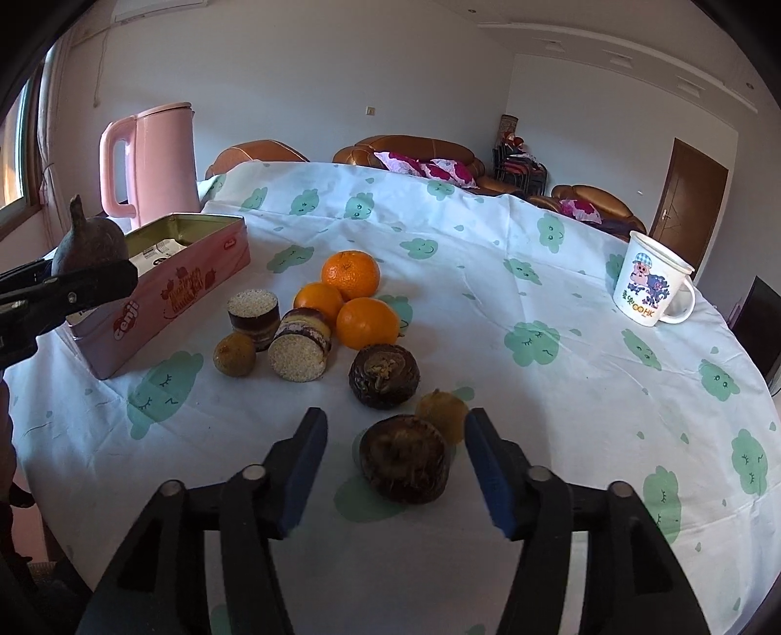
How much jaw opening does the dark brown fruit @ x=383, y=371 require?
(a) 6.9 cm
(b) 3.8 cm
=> b
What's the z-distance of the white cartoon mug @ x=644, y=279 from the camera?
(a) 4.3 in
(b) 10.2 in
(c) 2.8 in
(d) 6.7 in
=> b
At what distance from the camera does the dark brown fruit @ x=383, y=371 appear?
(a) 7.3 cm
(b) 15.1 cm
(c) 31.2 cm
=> b
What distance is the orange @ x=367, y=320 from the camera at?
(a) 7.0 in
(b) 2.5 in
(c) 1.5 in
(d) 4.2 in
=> a
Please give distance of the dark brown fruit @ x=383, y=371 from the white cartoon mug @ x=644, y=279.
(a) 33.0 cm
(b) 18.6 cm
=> a
